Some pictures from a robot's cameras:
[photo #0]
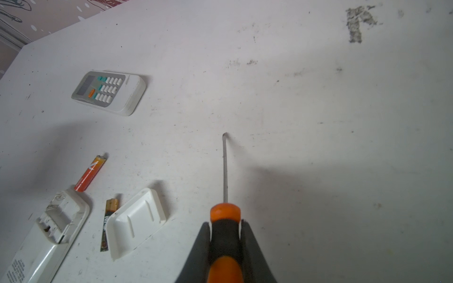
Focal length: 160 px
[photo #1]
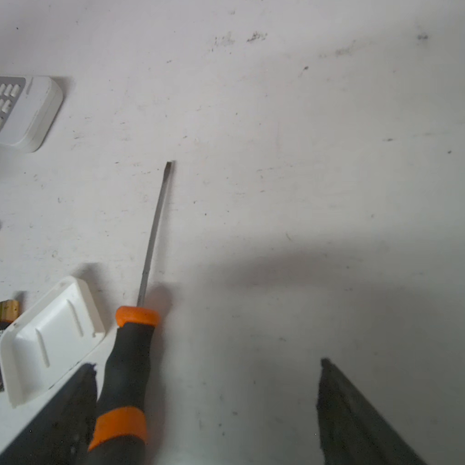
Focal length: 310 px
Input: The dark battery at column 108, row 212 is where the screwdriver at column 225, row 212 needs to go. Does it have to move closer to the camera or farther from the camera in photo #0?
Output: farther
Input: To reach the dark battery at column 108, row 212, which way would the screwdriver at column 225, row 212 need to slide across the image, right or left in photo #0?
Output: left
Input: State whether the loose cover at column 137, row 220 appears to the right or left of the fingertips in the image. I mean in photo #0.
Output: left
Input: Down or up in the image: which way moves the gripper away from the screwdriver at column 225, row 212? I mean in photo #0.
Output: down
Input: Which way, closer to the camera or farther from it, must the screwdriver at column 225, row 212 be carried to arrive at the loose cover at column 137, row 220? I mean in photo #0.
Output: farther
